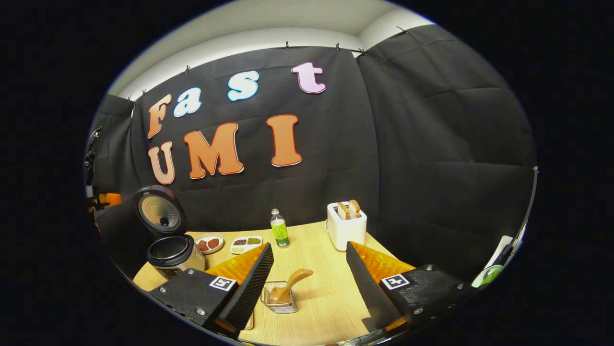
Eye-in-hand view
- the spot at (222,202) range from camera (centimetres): 81
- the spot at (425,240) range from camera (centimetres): 59
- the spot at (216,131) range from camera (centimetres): 73
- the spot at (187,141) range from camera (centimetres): 69
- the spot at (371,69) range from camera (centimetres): 73
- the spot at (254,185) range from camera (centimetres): 83
